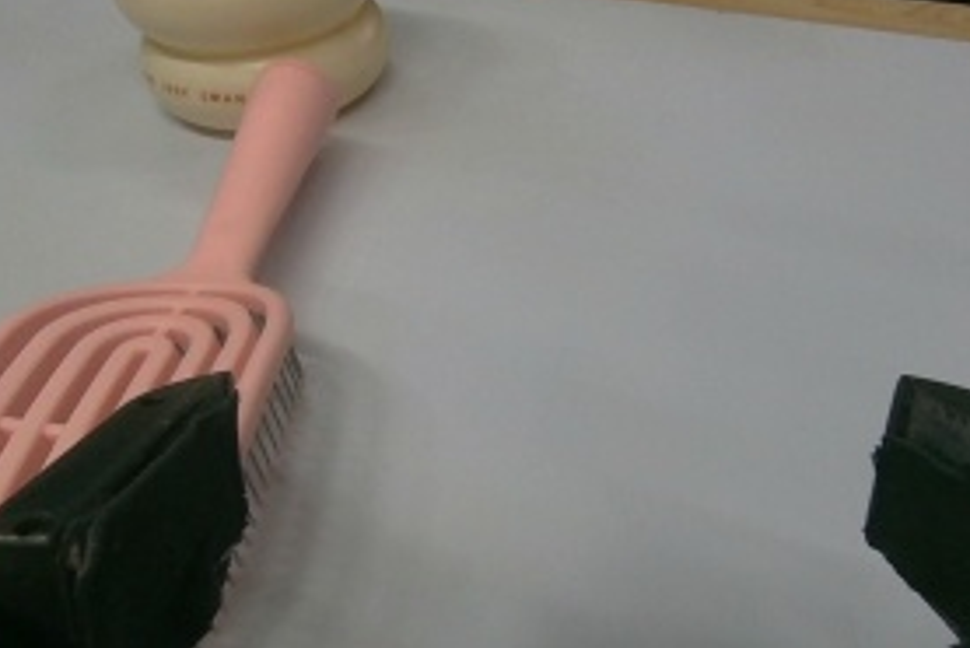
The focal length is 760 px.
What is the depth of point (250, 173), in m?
0.237
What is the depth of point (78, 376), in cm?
17.3
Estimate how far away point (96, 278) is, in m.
0.248
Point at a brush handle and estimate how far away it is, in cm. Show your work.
Position in the image: (292, 99)
Edge pixels: (227, 161), (293, 194)
Size in the image = sqrt((293 - 227)**2 + (194 - 161)**2) = 74 px
Physical size ~ 2.3 cm
Depth = focal length * physical size / size in the image = 760 * 2.3 / 74 = 23.6 cm
